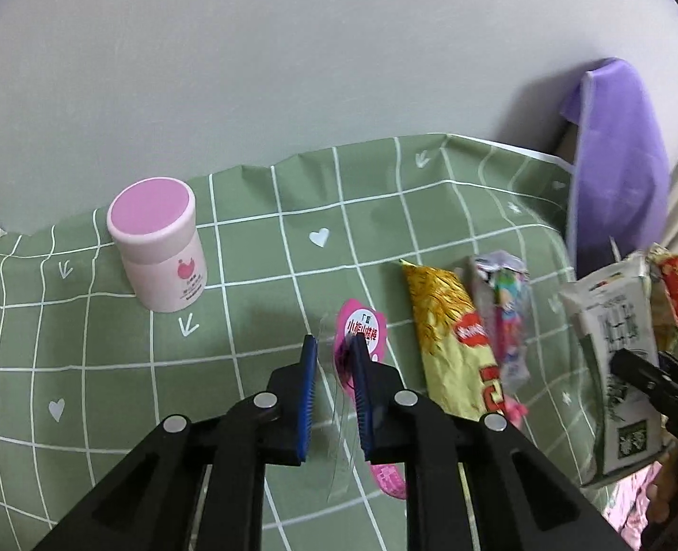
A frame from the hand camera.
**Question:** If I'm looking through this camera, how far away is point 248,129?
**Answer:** 16.7 cm

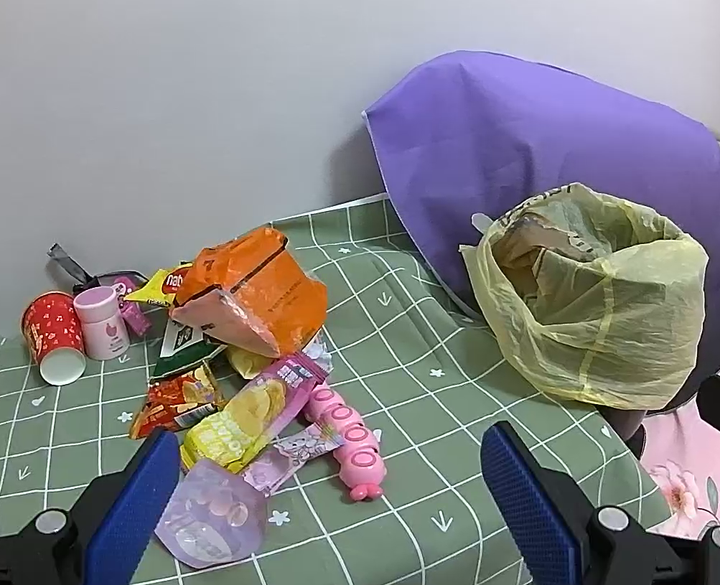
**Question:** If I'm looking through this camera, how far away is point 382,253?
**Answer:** 51.5 cm

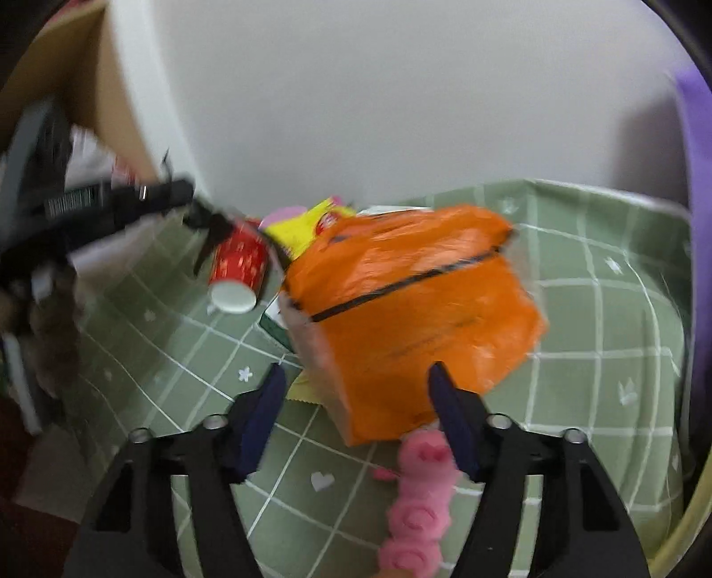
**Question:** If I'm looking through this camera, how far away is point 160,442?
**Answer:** 6.5 cm

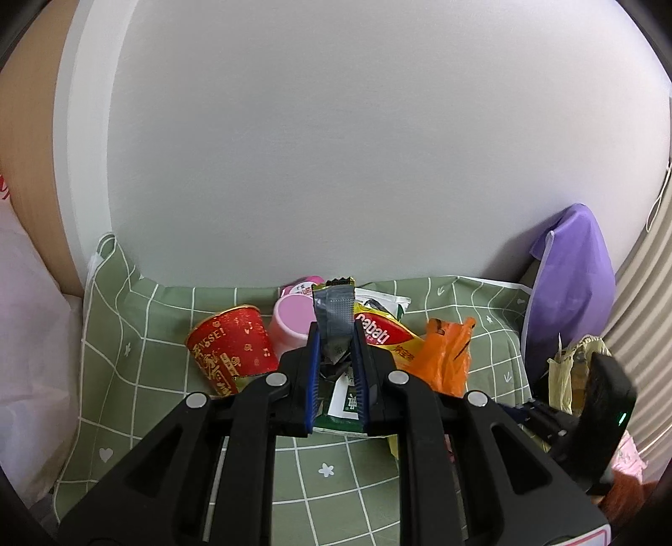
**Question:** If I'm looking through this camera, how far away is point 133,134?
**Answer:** 14.1 cm

